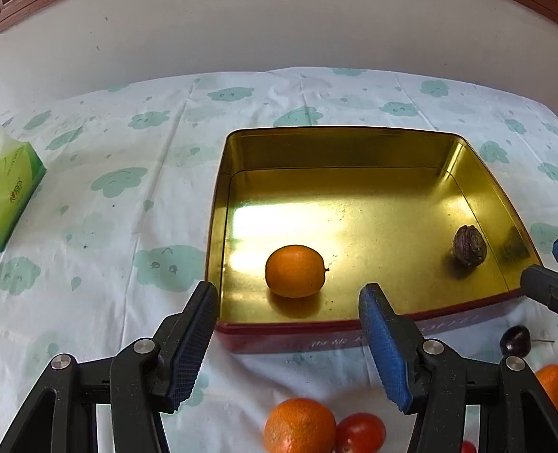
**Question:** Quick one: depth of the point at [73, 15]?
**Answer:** roughly 0.417 meters

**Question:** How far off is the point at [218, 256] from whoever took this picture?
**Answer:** roughly 0.206 meters

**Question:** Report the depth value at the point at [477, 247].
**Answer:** roughly 0.201 meters

